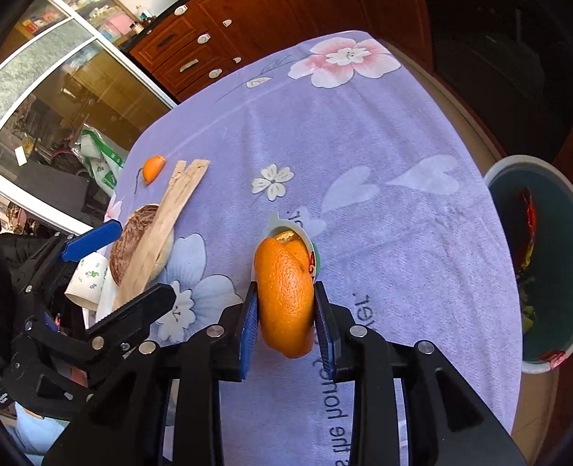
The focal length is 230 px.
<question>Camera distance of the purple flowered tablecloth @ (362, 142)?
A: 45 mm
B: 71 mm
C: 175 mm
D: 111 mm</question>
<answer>C</answer>
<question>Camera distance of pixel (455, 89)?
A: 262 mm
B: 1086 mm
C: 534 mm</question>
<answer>C</answer>
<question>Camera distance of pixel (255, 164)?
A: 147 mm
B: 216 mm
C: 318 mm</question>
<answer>B</answer>
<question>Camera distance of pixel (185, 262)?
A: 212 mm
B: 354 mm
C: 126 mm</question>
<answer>A</answer>
